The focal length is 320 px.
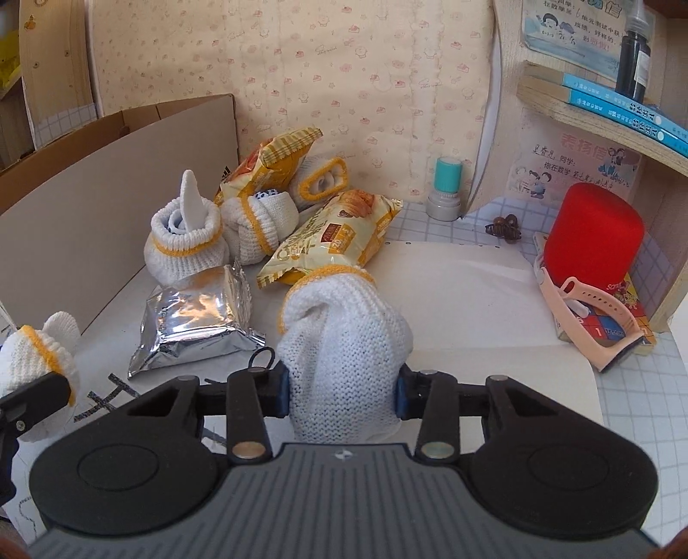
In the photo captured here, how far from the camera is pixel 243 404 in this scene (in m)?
0.076

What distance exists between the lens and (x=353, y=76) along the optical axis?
269 millimetres

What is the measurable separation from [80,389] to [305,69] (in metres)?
0.343

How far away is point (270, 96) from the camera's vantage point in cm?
30.4

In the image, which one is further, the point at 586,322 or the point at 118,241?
the point at 118,241

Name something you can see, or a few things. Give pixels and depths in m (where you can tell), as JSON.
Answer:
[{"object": "yellow snack pack", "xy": [333, 237], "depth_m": 0.206}, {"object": "white paper sheet", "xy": [473, 301], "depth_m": 0.221}, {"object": "pink watch strap", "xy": [585, 327]}]

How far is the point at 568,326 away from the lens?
178 mm

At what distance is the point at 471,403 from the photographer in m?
0.087

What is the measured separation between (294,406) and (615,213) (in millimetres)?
232

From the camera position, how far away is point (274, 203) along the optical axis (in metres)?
0.227

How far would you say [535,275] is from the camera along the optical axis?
0.231 meters

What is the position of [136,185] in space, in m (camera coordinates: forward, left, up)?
(0.223, 0.178, 0.080)

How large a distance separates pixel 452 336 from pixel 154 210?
269mm

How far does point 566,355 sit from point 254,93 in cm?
38.2

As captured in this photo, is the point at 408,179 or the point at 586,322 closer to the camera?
the point at 586,322

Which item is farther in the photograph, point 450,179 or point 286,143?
point 450,179

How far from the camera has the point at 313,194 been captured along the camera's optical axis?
0.259m

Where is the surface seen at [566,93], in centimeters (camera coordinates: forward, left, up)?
(12.2, -12.0, 10.1)
